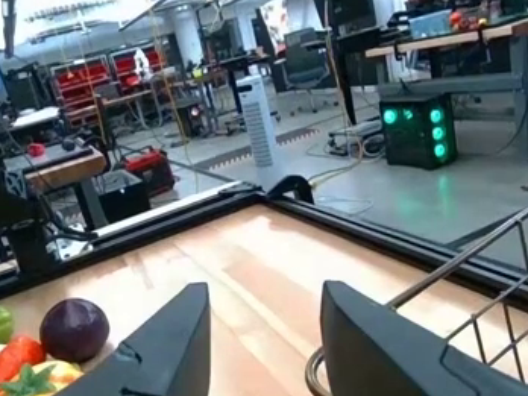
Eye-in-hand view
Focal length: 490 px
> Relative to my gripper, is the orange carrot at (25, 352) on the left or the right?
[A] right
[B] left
B
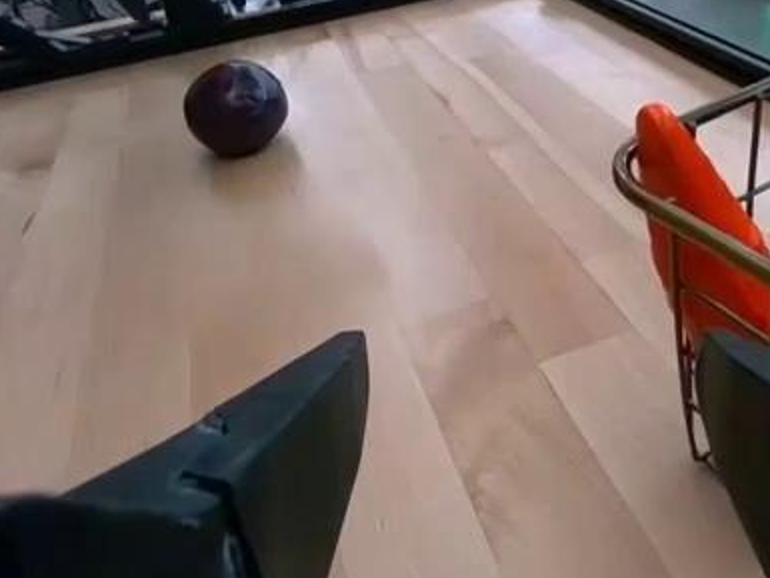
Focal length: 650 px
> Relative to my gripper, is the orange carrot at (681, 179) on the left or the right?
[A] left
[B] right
B
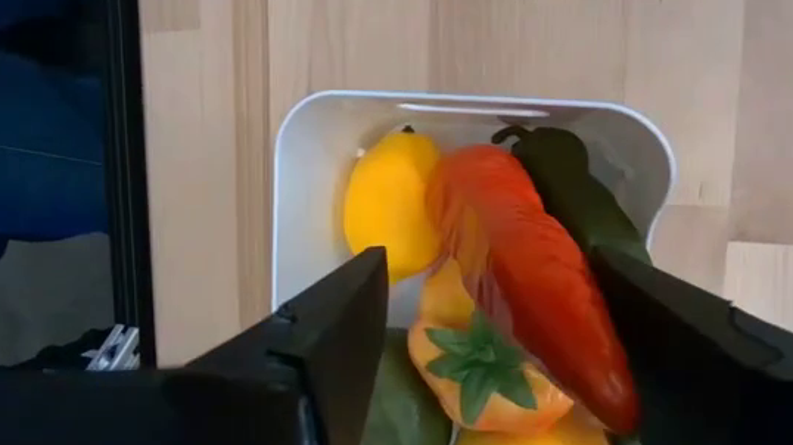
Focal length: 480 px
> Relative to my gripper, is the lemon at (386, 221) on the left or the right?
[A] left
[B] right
A
